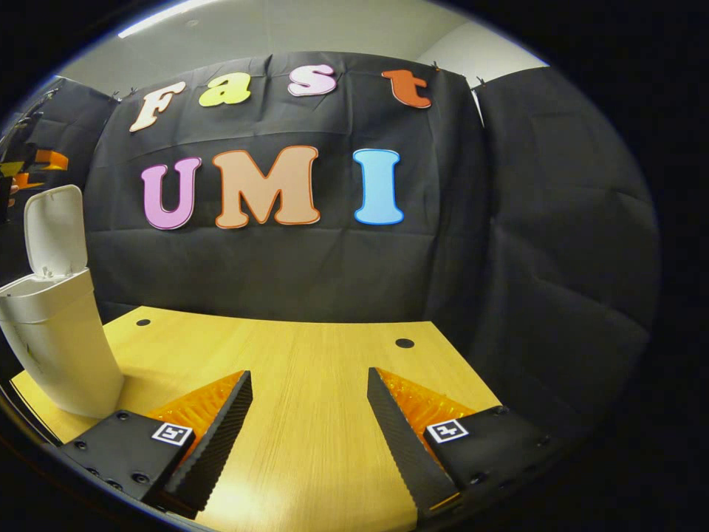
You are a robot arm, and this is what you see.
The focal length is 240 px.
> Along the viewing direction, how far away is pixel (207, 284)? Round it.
0.72 meters
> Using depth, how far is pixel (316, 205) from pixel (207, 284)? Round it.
0.47 meters
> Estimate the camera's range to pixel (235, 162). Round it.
0.67 meters
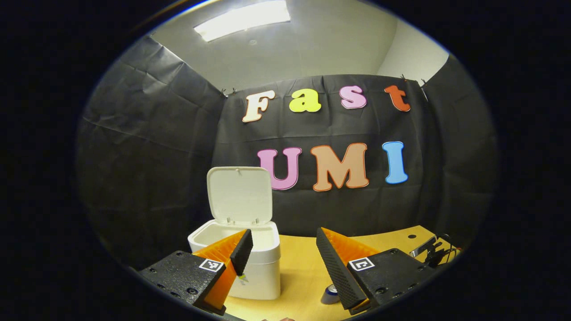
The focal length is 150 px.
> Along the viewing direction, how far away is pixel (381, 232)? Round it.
0.65 meters
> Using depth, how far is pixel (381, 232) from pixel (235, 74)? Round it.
2.76 meters
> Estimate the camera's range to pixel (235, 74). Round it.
1.75 meters
